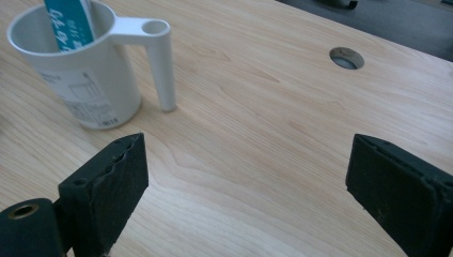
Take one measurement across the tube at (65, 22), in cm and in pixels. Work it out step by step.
Actual size ≈ 2.8 cm
Opposite edges: (53, 27), (89, 15)
Size in the image = √((89 - 53)² + (27 - 15)²) = 38 px
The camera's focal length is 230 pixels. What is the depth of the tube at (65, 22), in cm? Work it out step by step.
Distance = focal length × actual size / size in the image = 230 × 2.8 / 38 = 16.9 cm
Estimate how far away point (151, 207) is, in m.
0.199
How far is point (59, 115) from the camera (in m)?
0.251
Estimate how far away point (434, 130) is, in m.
0.268
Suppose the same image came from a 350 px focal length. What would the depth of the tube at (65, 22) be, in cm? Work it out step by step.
Distance = focal length × actual size / size in the image = 350 × 2.8 / 38 = 25.8 cm
